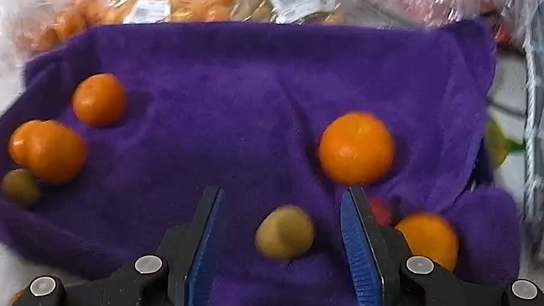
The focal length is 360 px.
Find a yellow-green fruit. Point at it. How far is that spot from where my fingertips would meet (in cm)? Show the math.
Where the fingertips would meet: at (286, 204), depth ~ 12.9 cm
Yellow-green fruit: at (284, 236), depth ~ 15.2 cm
Ahead = object depth - fingertip depth = 15.2 - 12.9 = 2.3 cm
Right of the fingertips ~ 0.0 cm
Down from the fingertips ~ 2.1 cm
Distance = sqrt(ahead**2 + right**2 + down**2) = sqrt(2.3**2 + 0.0**2 + 2.1**2) = 3.1 cm
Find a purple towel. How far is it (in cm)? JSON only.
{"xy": [229, 104], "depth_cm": 25.4}
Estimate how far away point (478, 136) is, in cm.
16.9
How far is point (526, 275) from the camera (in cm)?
13.4
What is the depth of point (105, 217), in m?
0.183
